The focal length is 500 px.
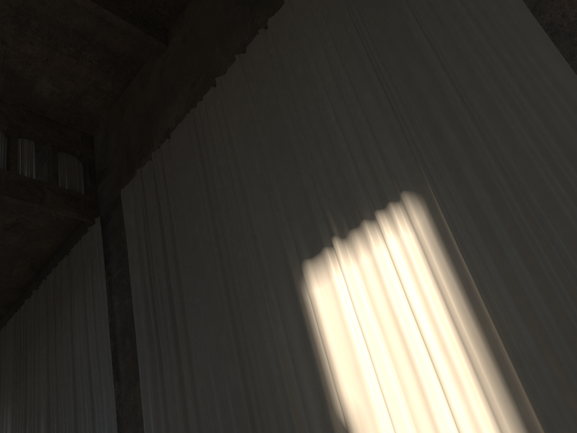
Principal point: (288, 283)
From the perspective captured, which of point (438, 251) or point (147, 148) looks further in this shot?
point (147, 148)

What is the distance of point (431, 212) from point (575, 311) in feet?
5.82

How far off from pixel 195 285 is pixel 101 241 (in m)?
3.99

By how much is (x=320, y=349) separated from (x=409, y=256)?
5.27 ft

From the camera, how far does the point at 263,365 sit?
6.72 meters

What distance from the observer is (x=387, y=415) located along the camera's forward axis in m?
5.30

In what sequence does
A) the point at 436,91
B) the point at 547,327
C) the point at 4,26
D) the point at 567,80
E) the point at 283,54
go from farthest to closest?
the point at 4,26, the point at 283,54, the point at 436,91, the point at 567,80, the point at 547,327

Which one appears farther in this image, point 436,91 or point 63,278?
point 63,278

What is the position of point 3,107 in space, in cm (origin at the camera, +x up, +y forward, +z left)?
(398, 1123, 646)

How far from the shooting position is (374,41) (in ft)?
20.6

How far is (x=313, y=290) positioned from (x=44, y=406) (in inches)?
330

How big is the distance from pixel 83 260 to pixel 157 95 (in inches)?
161

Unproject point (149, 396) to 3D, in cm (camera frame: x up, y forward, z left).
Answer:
(-195, 852, 240)

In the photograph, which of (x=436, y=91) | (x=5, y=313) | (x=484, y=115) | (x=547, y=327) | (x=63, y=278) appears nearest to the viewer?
(x=547, y=327)

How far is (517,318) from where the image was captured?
14.8 feet

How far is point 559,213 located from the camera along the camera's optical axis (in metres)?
4.41

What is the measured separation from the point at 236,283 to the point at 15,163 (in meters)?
6.63

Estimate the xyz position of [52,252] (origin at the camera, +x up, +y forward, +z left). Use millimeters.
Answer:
(812, 13127, 6251)

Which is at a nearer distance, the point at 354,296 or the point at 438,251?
the point at 438,251

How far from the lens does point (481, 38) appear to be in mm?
5296

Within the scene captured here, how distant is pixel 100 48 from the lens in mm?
10819

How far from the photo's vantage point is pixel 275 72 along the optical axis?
7.67 metres

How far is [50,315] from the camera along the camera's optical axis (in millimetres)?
12187
